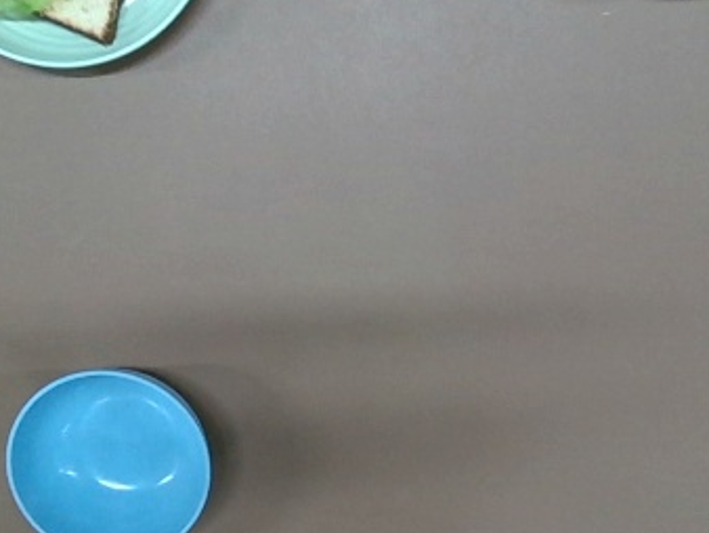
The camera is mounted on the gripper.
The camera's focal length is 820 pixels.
Would the surface at (246, 45) be more than 24 cm from the camera in this shot? yes
Give me the depth of the surface at (135, 66). No need to be exact. roughly 54 cm
How far off is the surface at (269, 61) from whoever took this picture? No need to be exact. roughly 54 cm
Can you tell how far the surface at (481, 353) is from the camera? No need to be exact. roughly 57 cm
depth of the surface at (600, 347)
No need to be exact. roughly 57 cm
Has the surface at (368, 347) got more than 44 cm of space between it and the camera? yes
In this picture, how far from the camera is the surface at (447, 19)? No need to be exact. roughly 53 cm
what's the real distance the surface at (447, 19) to the surface at (368, 347)
No need to be exact. roughly 22 cm
